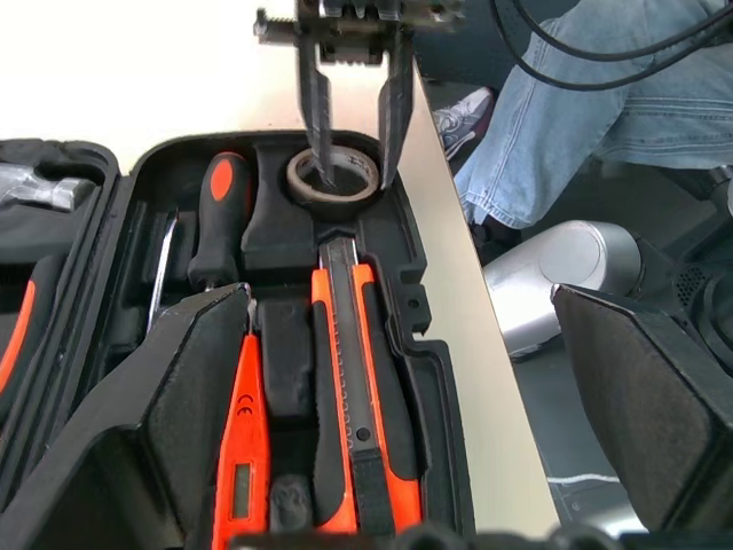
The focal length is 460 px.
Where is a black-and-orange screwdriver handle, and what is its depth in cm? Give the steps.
Pixel: (225, 206)
Opposite edges: (200, 218), (245, 226)
Size in the image = √((245 - 200)² + (226 - 218)²) = 46 px
True size ≈ 2.2 cm
Distance from the camera = focal length × true size / size in the image = 460 × 2.2 / 46 = 22.0 cm
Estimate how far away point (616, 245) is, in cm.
37.9
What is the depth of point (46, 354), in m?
0.174
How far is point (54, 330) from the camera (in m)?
0.180
